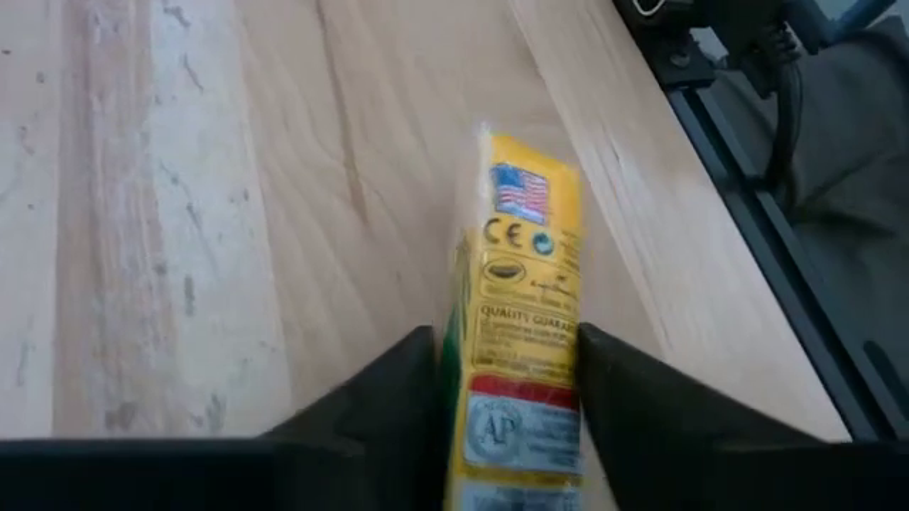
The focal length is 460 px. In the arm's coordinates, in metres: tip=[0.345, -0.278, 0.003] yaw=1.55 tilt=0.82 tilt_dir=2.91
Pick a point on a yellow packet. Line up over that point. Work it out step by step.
Yellow packet: at (519, 307)
Spot straight below the gripper: (500, 341)
Error right in the picture ~ -0.002 m
Error up in the picture ~ 0.001 m
Picture right, in the arm's axes = (cos(yaw), sin(yaw)) = (cos(1.55), sin(1.55)) = (0.021, 1.000)
Picture up, in the arm's axes = (-sin(yaw), cos(yaw)) = (-1.000, 0.021)
Move = error right * picture right + error up * picture up = -0.002 * (0.021, 1.000) + 0.001 * (-1.000, 0.021) = (-0.001, -0.002) m
Target = tip + move = (0.345, -0.278) + (-0.001, -0.002) = (0.344, -0.280) m
Distance to move = sqrt((-0.001)**2 + (-0.002)**2) = 0.002 m
Lined up to begin with (within 0.02 m)? 0.002 < 0.02, so yes
